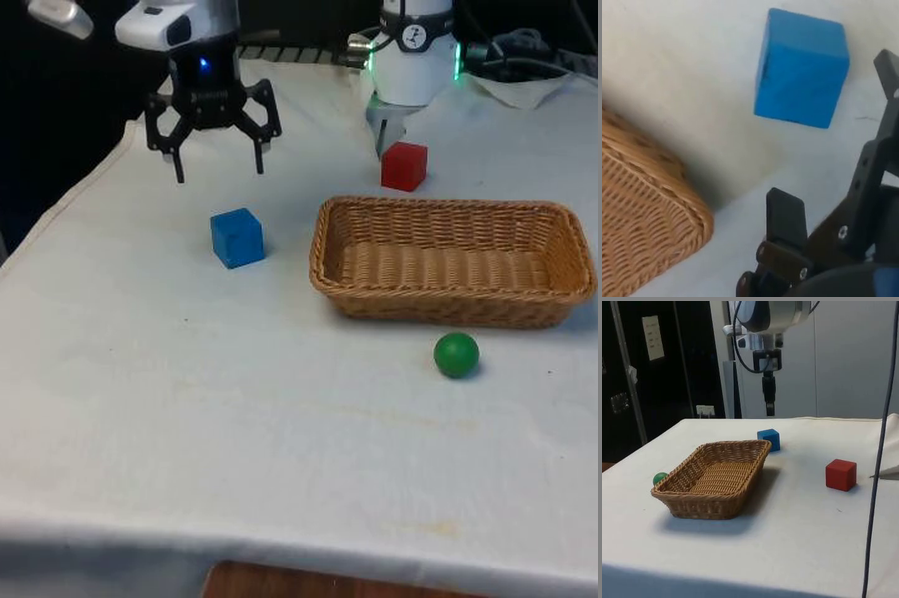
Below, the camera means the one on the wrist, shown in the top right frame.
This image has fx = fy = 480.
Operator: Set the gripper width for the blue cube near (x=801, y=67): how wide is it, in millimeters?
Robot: 51 millimeters
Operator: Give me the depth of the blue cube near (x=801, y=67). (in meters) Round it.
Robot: 0.28 meters
